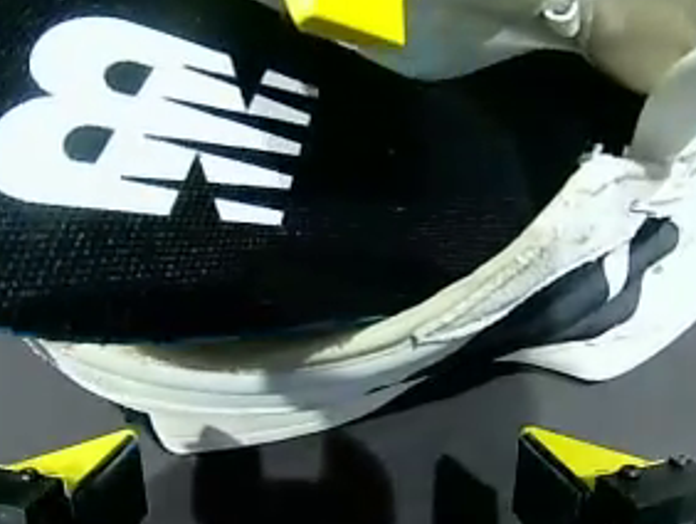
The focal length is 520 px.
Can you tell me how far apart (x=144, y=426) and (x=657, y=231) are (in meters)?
0.179

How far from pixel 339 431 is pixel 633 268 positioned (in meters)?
0.108

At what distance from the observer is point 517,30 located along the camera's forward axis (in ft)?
0.400

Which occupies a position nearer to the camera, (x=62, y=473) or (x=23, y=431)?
(x=62, y=473)

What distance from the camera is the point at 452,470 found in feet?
0.549

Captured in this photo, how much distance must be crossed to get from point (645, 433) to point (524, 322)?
10.3 centimetres

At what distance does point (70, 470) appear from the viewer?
83 millimetres

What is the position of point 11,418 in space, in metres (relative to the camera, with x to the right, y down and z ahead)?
(-0.133, 0.063, 0.170)

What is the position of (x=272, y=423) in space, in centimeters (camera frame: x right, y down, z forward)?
(-2.3, 5.0, 15.6)

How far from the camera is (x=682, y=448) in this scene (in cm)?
16.6

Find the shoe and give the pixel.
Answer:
[615,213]

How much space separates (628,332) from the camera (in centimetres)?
15.5

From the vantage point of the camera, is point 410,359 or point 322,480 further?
point 322,480

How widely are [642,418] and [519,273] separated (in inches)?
5.25

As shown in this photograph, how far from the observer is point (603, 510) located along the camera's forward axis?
2.87 inches

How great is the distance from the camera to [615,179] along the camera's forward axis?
0.269 feet

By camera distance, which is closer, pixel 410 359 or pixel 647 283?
pixel 410 359

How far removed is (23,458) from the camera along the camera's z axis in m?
0.165
